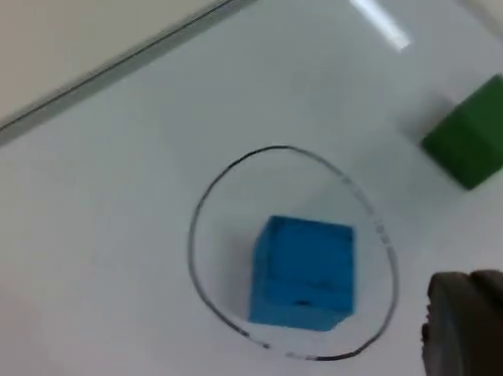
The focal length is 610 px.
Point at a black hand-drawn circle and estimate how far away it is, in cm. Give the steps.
Location: (234, 207)
Opposite edges: (212, 182), (379, 335)
Span in pixels = sqrt((379 - 212)**2 + (335 - 182)**2) = 226 px
Actual span ~ 14.0 cm
Depth = focal length * actual span / span in pixels = 610 * 14.0 / 226 = 37.8 cm
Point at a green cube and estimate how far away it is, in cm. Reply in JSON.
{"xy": [484, 130], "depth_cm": 39.7}
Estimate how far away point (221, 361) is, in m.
0.354
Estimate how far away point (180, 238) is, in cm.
38.4
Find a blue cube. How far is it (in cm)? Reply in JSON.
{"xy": [303, 287], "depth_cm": 32.7}
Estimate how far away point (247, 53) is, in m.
0.455
